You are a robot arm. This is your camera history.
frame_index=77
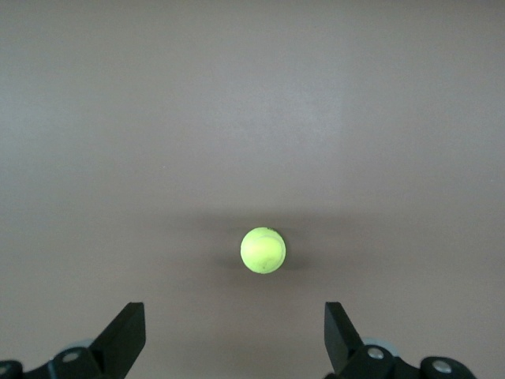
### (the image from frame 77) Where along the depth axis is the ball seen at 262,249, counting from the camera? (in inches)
around 16.8 inches

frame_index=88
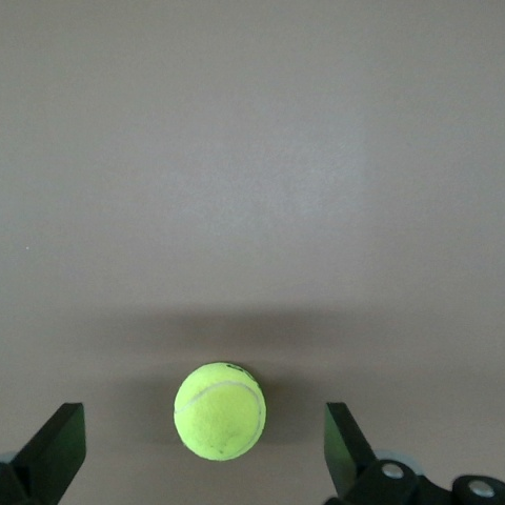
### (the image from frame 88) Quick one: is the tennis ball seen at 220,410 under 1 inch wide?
no

